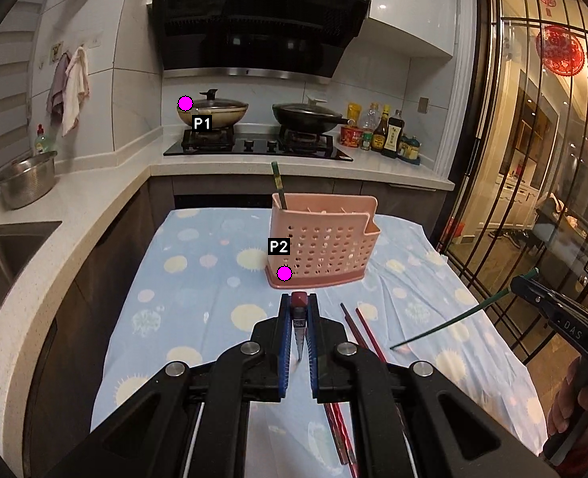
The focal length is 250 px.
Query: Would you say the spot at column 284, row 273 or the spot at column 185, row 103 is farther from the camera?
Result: The spot at column 185, row 103
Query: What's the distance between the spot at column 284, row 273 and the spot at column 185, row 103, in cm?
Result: 90.3cm
